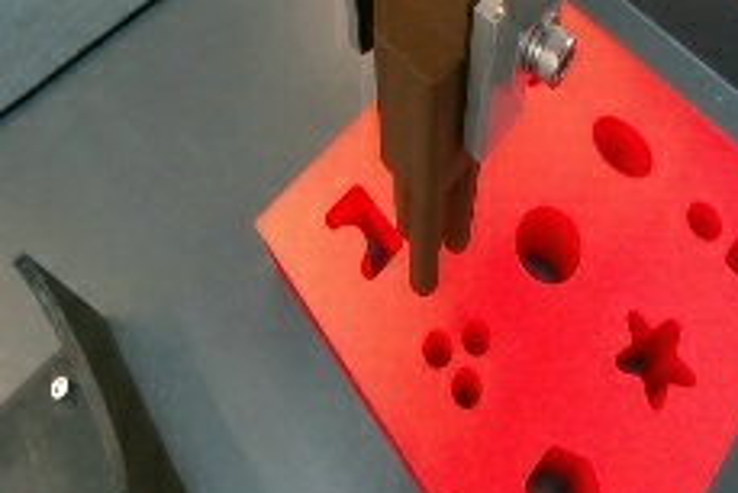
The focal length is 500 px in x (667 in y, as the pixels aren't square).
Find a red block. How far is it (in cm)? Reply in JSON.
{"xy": [633, 281], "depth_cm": 26.3}
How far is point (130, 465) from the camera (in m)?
0.23
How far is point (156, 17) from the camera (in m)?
0.43
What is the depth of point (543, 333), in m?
0.25
